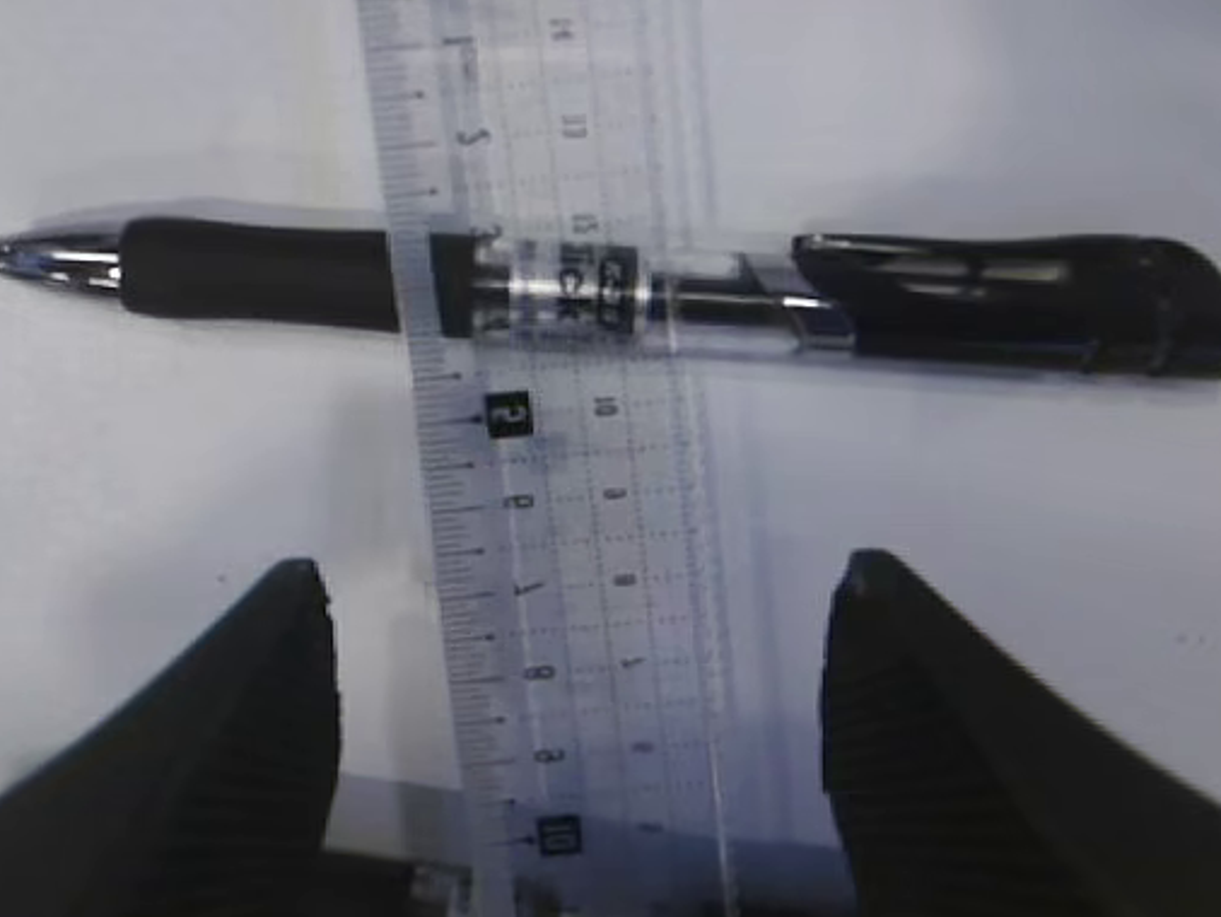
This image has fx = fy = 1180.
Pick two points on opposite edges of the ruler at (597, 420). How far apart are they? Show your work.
True size ≈ 3.4 cm
Opposite edges: (420, 437), (701, 411)
Apparent size = √((701 − 420)² + (437 − 411)²) = 282 px
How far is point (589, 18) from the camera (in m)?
0.125
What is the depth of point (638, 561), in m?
0.138
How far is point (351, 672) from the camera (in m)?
0.147
